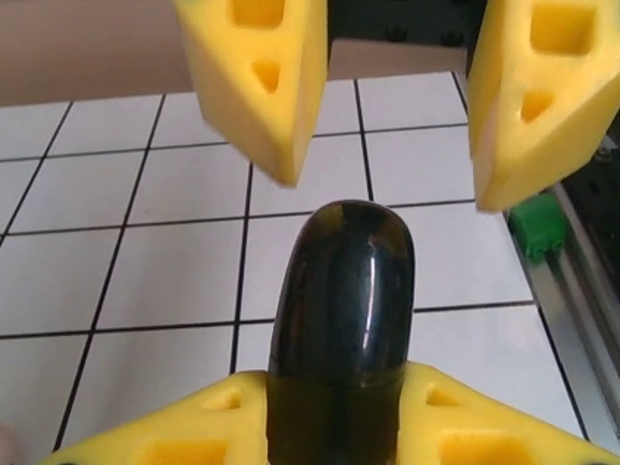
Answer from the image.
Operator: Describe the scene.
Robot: Yellow gripper fingers reach in from the top and bottom of the view, with a glossy dark rounded object between the lower ones. Behind it is a white surface marked with a grid of dark lines. A green piece and metal rods are at the right side.
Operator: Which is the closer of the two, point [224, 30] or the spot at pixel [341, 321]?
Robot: the spot at pixel [341, 321]
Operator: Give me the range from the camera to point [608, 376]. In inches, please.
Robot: approximately 14.0in
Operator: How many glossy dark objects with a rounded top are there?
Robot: There is one glossy dark object with a rounded top.
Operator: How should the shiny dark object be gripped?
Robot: Close the fingers gently and evenly on its sides, since its smooth surface could slip.
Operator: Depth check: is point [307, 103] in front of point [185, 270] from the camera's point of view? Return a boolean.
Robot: true
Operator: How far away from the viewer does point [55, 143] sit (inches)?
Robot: approximately 22.1in
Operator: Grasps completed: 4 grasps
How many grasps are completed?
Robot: 4 grasps
